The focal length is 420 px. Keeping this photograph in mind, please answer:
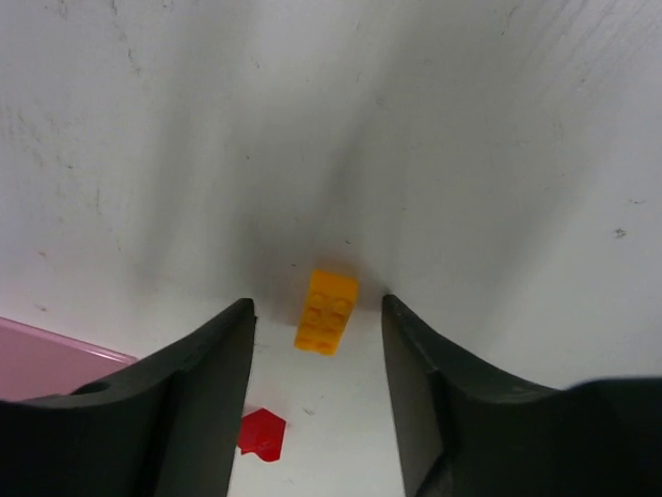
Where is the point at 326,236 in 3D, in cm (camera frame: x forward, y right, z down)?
(13.4, -0.2, -0.4)

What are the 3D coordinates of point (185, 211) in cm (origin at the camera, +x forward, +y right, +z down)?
(13.2, -4.6, -1.2)

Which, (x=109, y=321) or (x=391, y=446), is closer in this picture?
(x=109, y=321)

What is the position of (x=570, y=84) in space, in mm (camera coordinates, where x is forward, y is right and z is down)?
(98, 56, -38)

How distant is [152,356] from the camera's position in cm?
9.3

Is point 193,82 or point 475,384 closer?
point 475,384

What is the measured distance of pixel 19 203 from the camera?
0.448ft

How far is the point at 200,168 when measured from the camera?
0.400 ft

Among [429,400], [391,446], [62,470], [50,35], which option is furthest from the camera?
[391,446]

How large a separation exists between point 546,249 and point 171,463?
11.6 centimetres

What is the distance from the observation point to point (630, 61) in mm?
94

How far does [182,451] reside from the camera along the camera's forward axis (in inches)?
2.98

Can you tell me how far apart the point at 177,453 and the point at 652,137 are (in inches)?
5.07

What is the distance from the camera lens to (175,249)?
0.143 meters

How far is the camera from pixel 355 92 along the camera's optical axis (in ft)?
0.342

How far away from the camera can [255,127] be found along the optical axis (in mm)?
113

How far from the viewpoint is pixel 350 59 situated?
99mm

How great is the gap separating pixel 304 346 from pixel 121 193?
81 millimetres

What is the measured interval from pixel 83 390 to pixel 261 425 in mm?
145

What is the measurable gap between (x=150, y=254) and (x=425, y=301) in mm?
97

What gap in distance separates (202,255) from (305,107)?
64 millimetres

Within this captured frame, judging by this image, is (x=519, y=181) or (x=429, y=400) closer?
(x=429, y=400)

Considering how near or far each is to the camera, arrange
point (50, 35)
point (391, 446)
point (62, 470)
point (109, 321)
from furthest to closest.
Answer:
1. point (391, 446)
2. point (109, 321)
3. point (50, 35)
4. point (62, 470)
